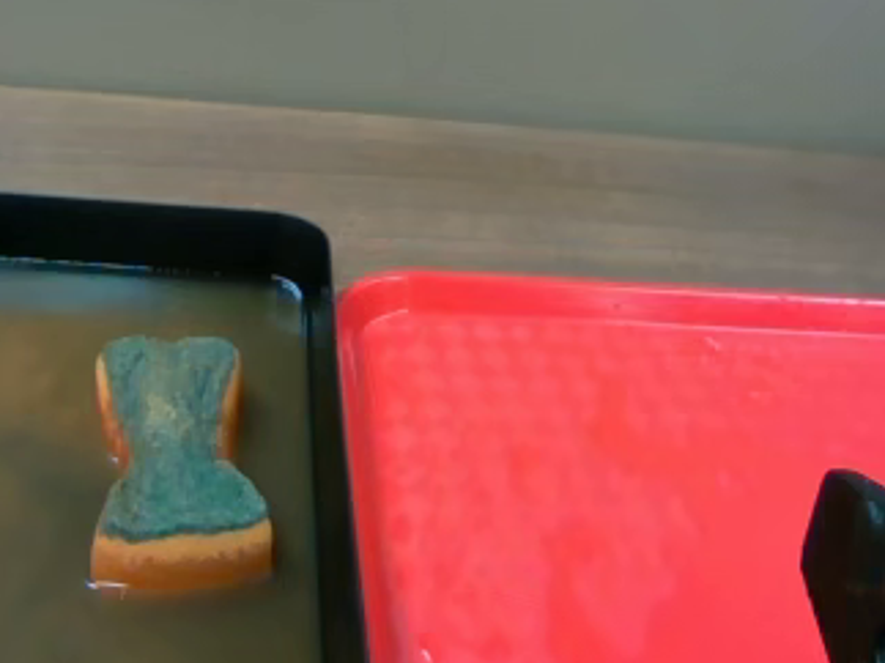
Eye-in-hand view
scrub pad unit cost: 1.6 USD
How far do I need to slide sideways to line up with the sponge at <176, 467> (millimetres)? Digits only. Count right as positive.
-59

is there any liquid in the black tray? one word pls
Yes

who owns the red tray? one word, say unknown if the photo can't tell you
Unknown

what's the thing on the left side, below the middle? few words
a green and orange sponge

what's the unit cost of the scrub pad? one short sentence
The scrub pad costs 1.6 USD per unit.

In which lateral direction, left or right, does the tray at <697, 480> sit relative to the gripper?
right

